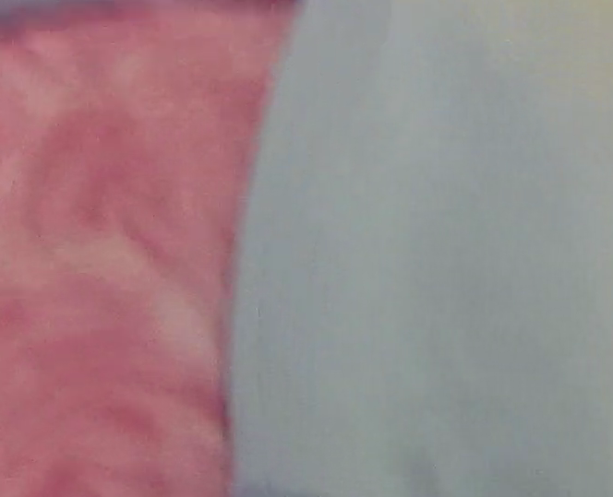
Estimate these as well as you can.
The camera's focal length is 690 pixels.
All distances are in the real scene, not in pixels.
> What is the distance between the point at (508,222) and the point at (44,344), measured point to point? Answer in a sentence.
From the point at (508,222) to the point at (44,344) it is 0.155 metres.
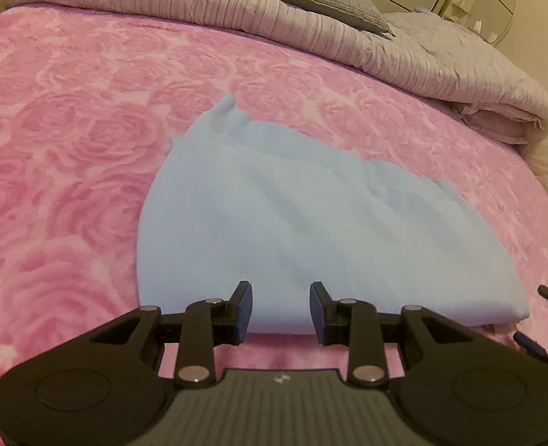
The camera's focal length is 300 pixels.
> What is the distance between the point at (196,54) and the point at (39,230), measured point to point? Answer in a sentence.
From the point at (196,54) to the point at (39,230) it is 0.415 metres.
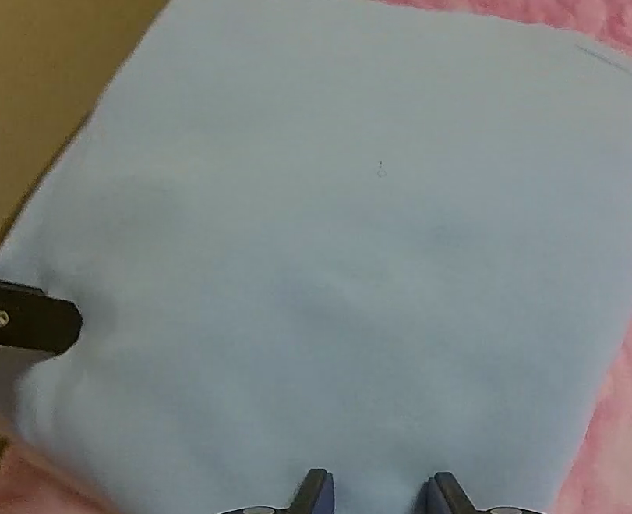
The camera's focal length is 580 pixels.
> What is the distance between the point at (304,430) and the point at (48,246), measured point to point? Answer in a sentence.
From the point at (304,430) to the point at (48,246) it is 0.121 metres.
